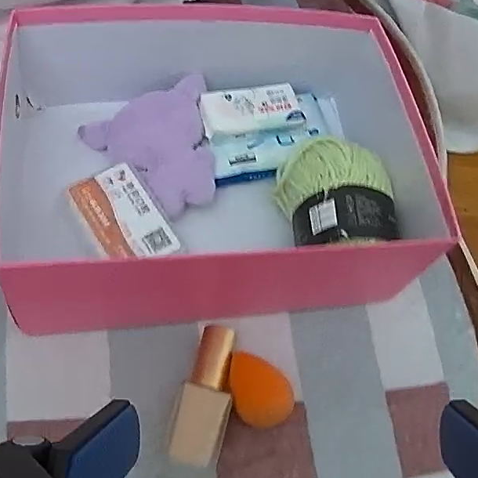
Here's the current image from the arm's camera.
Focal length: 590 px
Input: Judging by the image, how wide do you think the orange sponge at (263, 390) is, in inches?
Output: approx. 1.5 inches
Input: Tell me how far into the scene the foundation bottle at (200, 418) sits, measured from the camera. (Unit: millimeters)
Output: approx. 344 millimeters
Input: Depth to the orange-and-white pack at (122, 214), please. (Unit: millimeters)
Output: approx. 385 millimeters
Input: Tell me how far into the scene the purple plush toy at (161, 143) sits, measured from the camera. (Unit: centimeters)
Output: approx. 41.8 centimeters
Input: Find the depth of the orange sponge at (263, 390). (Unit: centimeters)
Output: approx. 36.1 centimeters
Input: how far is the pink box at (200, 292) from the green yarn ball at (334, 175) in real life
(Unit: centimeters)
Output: approx. 12.5 centimeters
